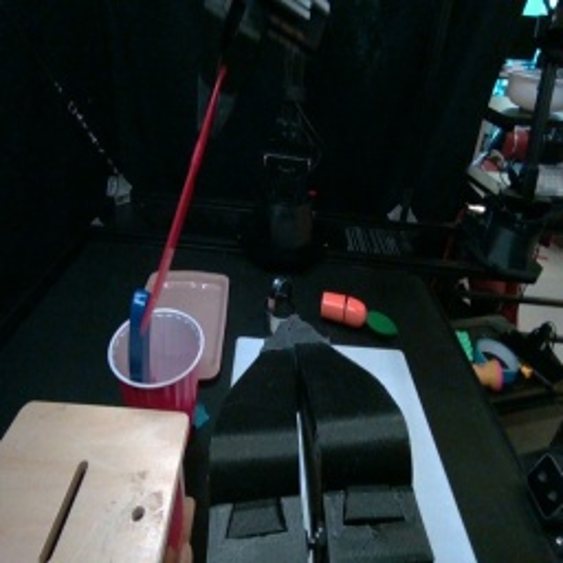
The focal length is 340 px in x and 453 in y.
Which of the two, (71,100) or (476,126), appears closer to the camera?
(71,100)

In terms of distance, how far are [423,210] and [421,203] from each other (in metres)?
0.019

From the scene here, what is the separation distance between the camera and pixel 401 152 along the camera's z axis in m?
0.975

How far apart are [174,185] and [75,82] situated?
32.5 cm

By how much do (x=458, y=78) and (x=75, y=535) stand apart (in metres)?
1.063

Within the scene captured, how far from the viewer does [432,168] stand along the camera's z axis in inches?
39.21

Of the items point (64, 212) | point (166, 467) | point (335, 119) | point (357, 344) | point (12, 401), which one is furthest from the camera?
point (335, 119)

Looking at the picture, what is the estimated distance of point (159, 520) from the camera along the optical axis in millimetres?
253

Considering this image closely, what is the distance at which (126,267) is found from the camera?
2.372 feet

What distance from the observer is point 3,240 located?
591 mm

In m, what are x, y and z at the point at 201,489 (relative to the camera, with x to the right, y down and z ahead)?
(-0.096, 0.181, 0.402)

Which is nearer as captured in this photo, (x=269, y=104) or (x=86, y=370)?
(x=86, y=370)

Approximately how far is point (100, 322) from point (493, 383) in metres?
0.873

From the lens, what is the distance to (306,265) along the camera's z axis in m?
0.773

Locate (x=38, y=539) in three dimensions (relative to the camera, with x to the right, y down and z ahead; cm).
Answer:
(-17.1, 13.3, 23.6)

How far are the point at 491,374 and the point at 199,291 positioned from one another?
705mm

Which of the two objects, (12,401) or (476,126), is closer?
(12,401)

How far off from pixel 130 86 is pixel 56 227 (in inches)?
14.92

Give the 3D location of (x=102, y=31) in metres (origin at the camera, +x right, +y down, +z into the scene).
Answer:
(-0.457, -0.488, 0.853)

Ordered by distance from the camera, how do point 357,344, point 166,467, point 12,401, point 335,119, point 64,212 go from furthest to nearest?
point 335,119, point 64,212, point 357,344, point 12,401, point 166,467

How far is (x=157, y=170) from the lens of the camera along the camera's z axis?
1.016 meters

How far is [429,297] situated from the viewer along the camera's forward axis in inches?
28.56

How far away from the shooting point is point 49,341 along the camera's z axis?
0.556m
